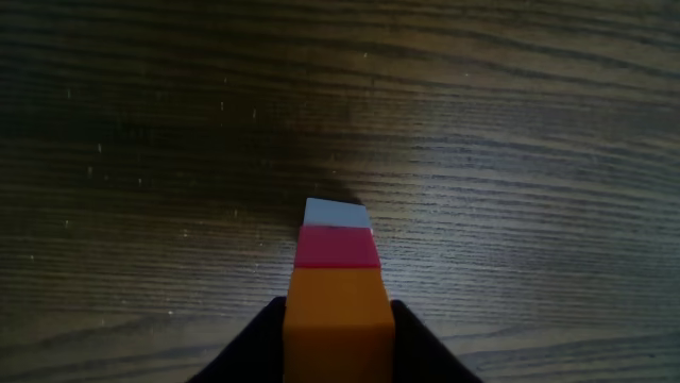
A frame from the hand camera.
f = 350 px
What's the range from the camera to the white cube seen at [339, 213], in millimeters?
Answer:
140
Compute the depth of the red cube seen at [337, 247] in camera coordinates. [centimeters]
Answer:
11.4
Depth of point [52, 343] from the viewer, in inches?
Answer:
6.5
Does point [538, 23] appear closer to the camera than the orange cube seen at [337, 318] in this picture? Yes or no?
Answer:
no
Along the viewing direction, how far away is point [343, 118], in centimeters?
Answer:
14.1
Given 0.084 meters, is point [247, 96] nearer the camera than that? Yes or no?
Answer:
no
